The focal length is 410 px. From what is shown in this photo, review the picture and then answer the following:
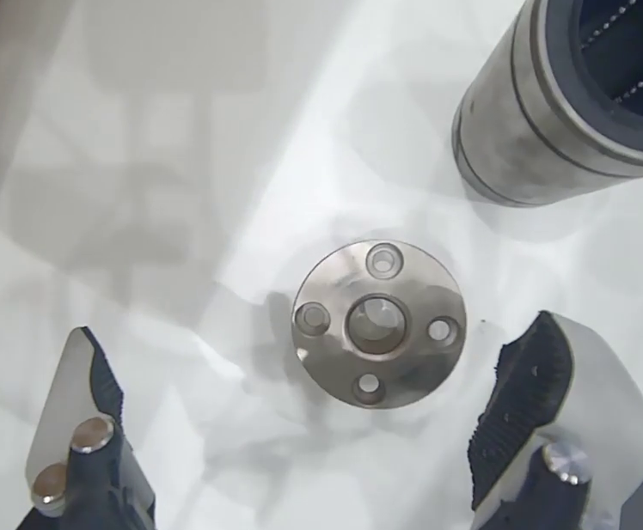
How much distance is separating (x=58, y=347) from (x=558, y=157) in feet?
0.63

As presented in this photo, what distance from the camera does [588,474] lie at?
68mm

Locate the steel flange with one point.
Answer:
[378, 324]

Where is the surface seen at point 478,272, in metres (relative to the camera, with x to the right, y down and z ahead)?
(0.056, 0.004, 0.150)

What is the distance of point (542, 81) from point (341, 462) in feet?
0.46

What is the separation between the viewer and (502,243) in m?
0.15

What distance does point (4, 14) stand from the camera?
16.8cm

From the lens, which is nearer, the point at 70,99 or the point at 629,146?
the point at 629,146

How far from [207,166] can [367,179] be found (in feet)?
0.20

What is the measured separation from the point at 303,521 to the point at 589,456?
126mm

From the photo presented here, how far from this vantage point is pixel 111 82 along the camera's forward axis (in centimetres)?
16.4

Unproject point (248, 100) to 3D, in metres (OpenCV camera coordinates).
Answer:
(-0.028, -0.060, 0.158)

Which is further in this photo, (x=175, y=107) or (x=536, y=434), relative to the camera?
(x=175, y=107)

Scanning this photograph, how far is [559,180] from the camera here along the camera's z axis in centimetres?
10.7

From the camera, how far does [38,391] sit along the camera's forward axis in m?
0.17

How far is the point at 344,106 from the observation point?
155 mm

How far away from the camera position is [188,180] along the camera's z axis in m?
0.16

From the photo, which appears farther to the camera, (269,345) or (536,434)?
(269,345)
